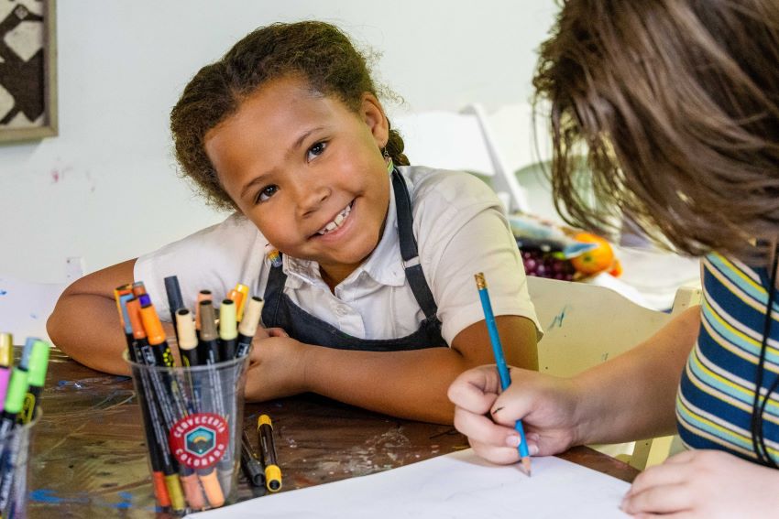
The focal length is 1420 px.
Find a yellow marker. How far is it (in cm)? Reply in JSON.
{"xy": [268, 453], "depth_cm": 107.5}
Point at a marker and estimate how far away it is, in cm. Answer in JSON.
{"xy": [156, 418], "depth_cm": 97.2}
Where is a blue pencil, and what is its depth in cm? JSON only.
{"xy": [500, 362], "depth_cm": 105.2}
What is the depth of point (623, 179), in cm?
87.2
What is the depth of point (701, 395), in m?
1.061
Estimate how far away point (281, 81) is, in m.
1.318
